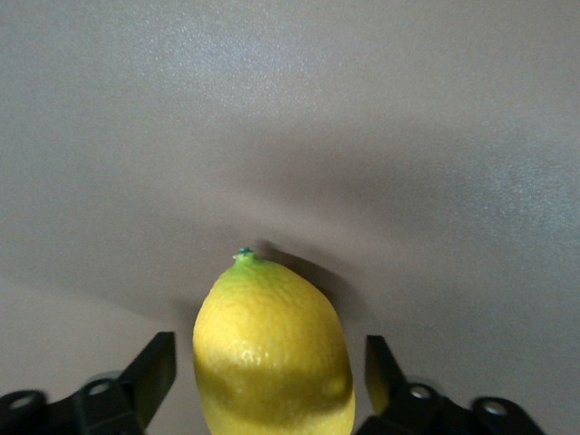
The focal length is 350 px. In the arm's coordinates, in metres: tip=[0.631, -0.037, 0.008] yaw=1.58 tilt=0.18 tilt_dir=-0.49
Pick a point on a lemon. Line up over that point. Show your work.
Lemon: at (273, 366)
Spot straight below the gripper: (274, 340)
Offset right in the image: about 0.008 m
Offset up in the image: about 0.028 m (measured in the arm's xy plane; from this camera angle, the point appears below the landing spot)
Image right, in the arm's axes = (cos(yaw), sin(yaw)) = (cos(1.58), sin(1.58)) = (-0.009, 1.000)
Image up, in the arm's axes = (-sin(yaw), cos(yaw)) = (-1.000, -0.009)
Move = offset right * image right + offset up * image up = 0.008 * (-0.009, 1.000) + 0.028 * (-1.000, -0.009) = (-0.028, 0.008) m
Goal = tip + move = (0.631, -0.037) + (-0.028, 0.008) = (0.603, -0.029) m
Length of the move = sqrt((-0.028)^2 + 0.008^2) = 0.029 m
Lined up already (within 0.02 m)? 0.029 >= 0.02, so no
